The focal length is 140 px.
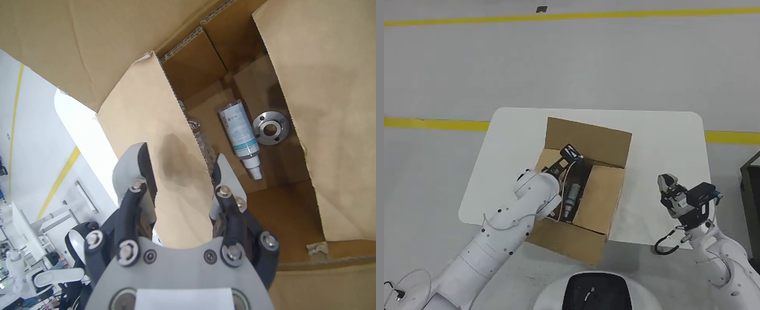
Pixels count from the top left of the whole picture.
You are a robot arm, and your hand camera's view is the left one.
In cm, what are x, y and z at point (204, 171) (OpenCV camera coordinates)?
(1.6, 1.6, 13.8)

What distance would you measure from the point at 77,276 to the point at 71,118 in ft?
6.16

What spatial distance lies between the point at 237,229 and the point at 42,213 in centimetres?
381.8

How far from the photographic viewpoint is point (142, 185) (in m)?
0.08

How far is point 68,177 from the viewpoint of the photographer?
67.75 inches

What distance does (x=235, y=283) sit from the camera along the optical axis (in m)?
0.05

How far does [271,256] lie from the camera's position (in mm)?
63

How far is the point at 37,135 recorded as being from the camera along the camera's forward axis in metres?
1.78

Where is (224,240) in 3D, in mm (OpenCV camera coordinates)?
(16, 38, 62)

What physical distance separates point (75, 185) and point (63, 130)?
0.67 metres

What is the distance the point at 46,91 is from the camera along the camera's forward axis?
4.740 ft

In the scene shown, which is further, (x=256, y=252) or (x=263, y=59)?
(x=263, y=59)

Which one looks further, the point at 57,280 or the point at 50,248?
the point at 50,248

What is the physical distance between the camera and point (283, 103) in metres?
0.23

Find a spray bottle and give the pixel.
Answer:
[242,137]

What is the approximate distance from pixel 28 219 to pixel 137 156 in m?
5.00

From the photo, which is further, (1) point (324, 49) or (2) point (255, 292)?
(1) point (324, 49)

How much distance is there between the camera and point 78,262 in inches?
56.68
